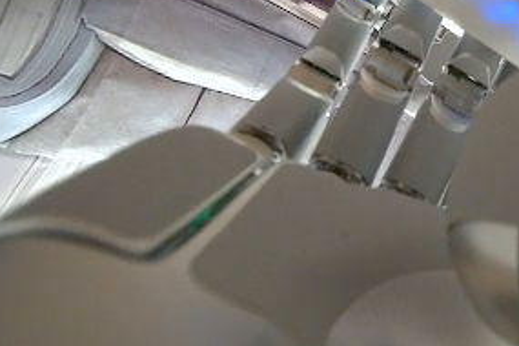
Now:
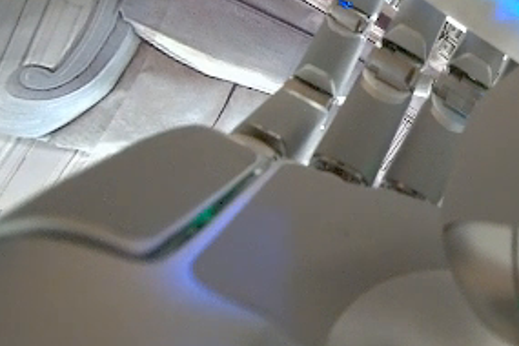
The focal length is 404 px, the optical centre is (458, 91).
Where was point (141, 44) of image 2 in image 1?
[104, 50]
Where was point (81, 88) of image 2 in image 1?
[41, 95]
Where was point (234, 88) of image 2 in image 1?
[202, 92]
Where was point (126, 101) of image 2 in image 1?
[90, 106]
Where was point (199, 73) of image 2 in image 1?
[166, 79]
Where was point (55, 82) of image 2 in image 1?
[14, 90]
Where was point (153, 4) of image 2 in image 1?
[118, 10]
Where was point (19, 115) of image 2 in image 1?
out of view
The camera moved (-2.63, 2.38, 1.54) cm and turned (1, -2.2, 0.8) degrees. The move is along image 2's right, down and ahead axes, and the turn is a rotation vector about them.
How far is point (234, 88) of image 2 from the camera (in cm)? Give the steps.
In image 1: (202, 92)
Lens distortion: small
Without the rotation = (202, 92) rotated by (-1, 2.2, -0.8) degrees = (223, 102)
Parallax in y = 102 - 88 = 14 px
Pixels from centre = 102 - 91 = 11 px
Depth = (focal length × move down - pixels from centre × move ahead) / parallax = (404 × 2.38 - 11 × 1.54) / 14 = (961.52 - 16.94) / 14 = 944.58 / 14 = 67.5 cm
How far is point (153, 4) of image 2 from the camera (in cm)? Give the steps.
In image 1: (118, 10)
Lens distortion: small, but non-square pixels can throw off triangulation
Estimated depth ≈ 54.0 cm
